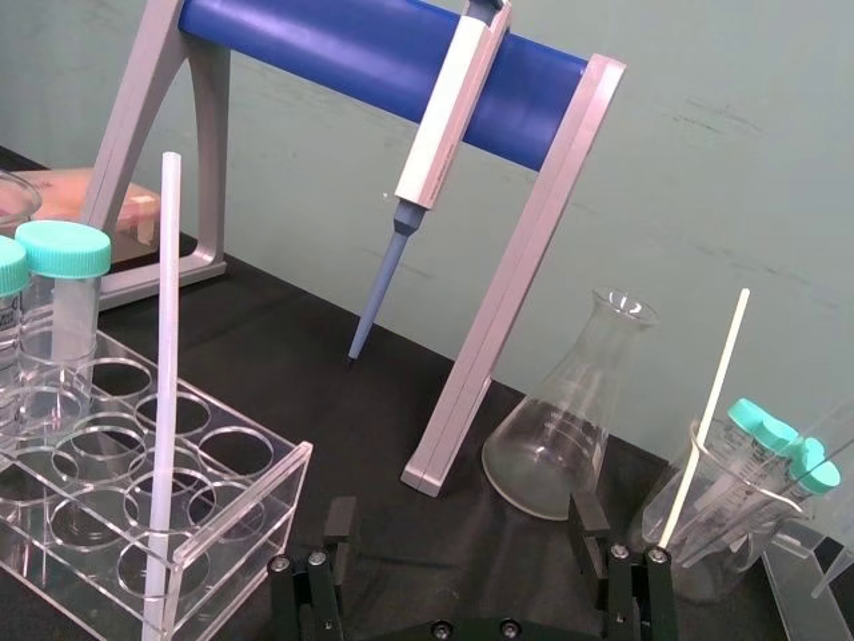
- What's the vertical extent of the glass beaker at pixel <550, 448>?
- 14.6 cm
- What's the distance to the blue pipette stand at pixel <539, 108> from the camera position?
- 30.4 cm
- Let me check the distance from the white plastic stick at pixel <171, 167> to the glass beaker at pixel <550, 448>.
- 26.1 cm
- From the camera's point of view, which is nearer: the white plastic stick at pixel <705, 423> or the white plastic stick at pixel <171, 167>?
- the white plastic stick at pixel <171, 167>
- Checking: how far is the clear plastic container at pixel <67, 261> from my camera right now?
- 21.6 cm
